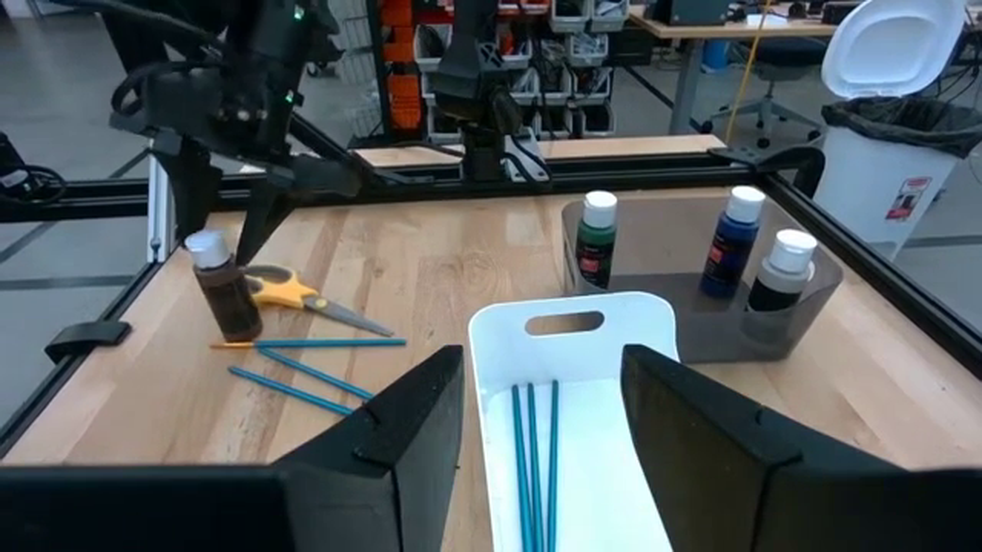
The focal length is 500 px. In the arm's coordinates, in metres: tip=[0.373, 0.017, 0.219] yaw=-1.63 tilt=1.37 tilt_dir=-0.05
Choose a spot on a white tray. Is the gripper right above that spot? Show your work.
White tray: pixel (571, 402)
Spot straight below the gripper: below the image
Offset right in the image ≈ 0.038 m
Offset up in the image ≈ 0.182 m
Image right, in the arm's axes = (cos(yaw), sin(yaw)) = (cos(-1.63), sin(-1.63)) = (-0.059, -0.998)
Image up, in the arm's axes = (-sin(yaw), cos(yaw)) = (0.998, -0.059)
Move = offset right × image right + offset up × image up = 0.038 × (-0.059, -0.998) + 0.182 × (0.998, -0.059) = (0.179, -0.049) m
Goal = tip + move = (0.373, 0.017) + (0.179, -0.049) = (0.552, -0.032) m
Length of the move = √(0.179² + (-0.049)²) = 0.186 m
Lined up (within 0.02 m)? 0.186 ≥ 0.02, so no
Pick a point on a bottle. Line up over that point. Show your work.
Bottle: pixel (230, 299)
Spot straight below the gripper: below the image
Offset right in the image ≈ -0.235 m
Offset up in the image ≈ 0.253 m
Image right, in the arm's axes = (cos(yaw), sin(yaw)) = (cos(-1.63), sin(-1.63)) = (-0.059, -0.998)
Image up, in the arm's axes = (-sin(yaw), cos(yaw)) = (0.998, -0.059)
Move = offset right × image right + offset up × image up = -0.235 × (-0.059, -0.998) + 0.253 × (0.998, -0.059) = (0.266, 0.220) m
Goal = tip + move = (0.373, 0.017) + (0.266, 0.220) = (0.639, 0.237) m
Length of the move = √(0.266² + 0.220²) = 0.345 m
Already lined up (within 0.02 m)? 0.345 ≥ 0.02, so no
